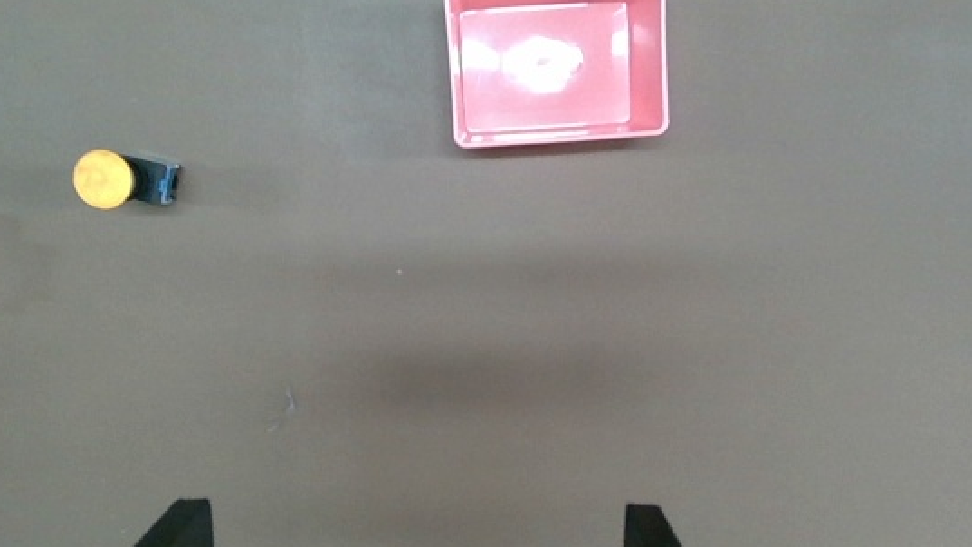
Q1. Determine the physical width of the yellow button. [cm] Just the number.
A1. 4.0

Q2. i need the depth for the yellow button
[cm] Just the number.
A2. 45.9

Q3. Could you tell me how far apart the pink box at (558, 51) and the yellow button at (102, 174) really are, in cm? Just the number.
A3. 33.1

